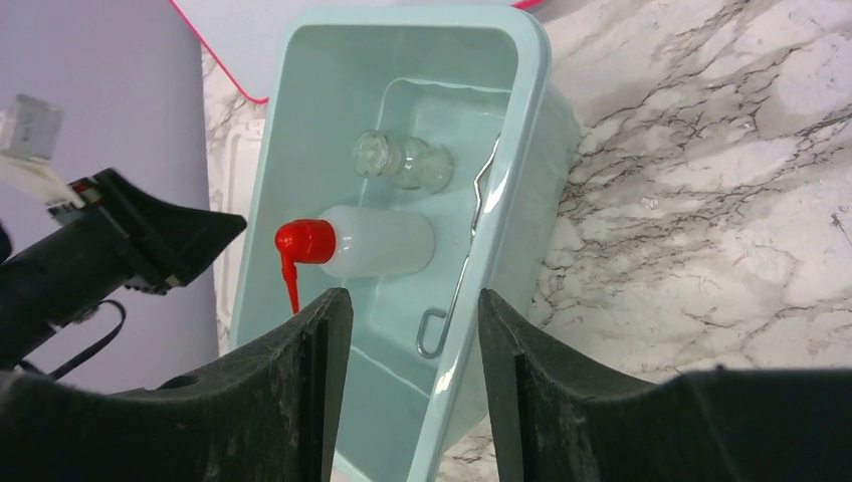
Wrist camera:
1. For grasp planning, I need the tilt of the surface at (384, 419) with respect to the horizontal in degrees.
88°
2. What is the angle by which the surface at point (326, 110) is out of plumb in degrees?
1°
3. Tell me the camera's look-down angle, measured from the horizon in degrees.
53°
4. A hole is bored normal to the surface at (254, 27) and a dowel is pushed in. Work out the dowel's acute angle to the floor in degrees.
45°
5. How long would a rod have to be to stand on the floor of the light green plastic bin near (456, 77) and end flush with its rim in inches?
5.7 inches
